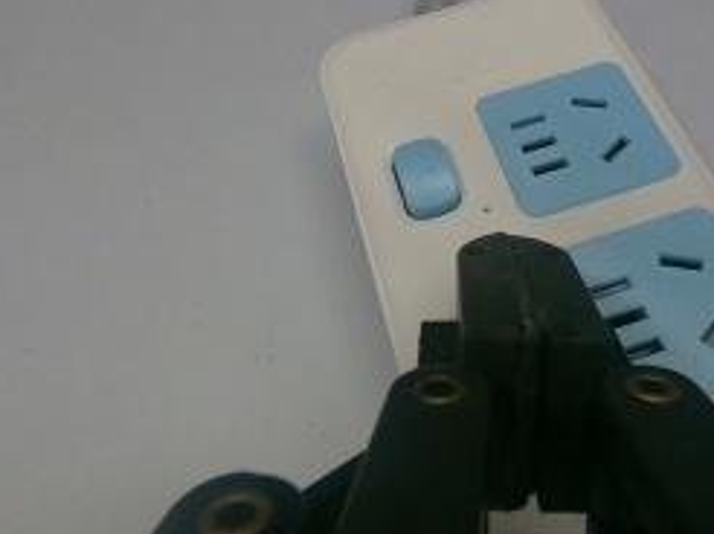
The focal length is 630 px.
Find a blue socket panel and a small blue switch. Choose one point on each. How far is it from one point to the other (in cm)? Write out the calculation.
Blue socket panel: at (579, 134), depth ≈ 13.2 cm
Small blue switch: at (422, 178), depth ≈ 12.8 cm
Difference across the image ≈ 3.4 cm
Depth difference = 13.2 - 12.8 = 0.4 cm
Total distance = √(difference across the image² + depth difference²) = √(3.4² + 0.4²) = 3.4 cm
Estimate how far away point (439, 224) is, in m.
0.125
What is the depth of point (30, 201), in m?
0.177
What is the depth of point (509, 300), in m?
0.082
